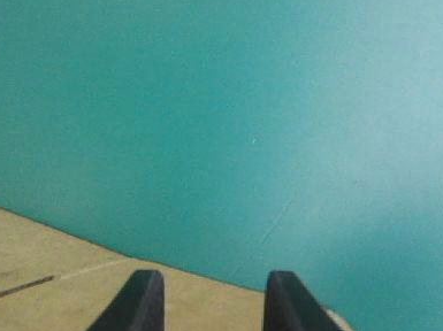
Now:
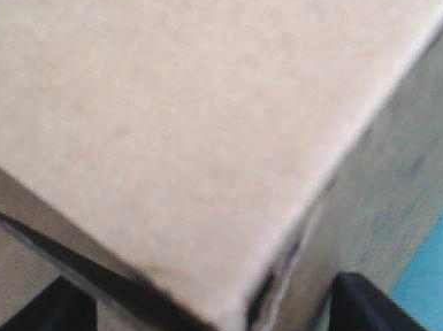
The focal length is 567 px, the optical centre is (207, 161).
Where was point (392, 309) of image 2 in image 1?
on the gripper
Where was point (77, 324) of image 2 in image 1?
on the gripper
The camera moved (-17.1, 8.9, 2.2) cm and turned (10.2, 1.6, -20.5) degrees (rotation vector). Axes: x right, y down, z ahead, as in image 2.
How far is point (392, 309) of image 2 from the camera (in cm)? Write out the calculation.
Same point in image 1: it moves with the camera, so can't triangulate
Depth by eye ≈ 10.1 cm
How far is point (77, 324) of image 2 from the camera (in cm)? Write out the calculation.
Same point in image 1: it moves with the camera, so can't triangulate
Depth by eye ≈ 10.5 cm
